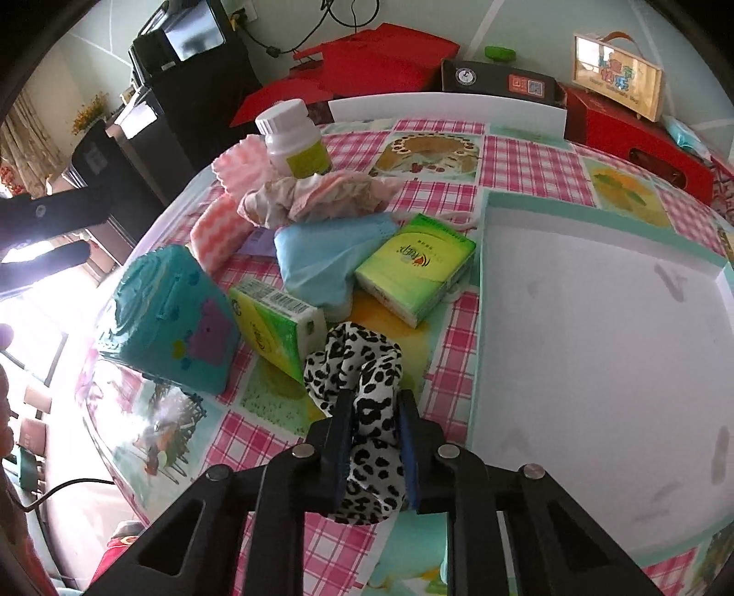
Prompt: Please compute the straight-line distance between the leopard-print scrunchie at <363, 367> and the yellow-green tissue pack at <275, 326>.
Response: 5.1 cm.

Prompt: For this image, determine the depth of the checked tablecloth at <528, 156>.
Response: 24.3 cm.

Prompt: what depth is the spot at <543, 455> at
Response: 11.2 cm.

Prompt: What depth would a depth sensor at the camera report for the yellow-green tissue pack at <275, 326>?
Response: 13.8 cm.

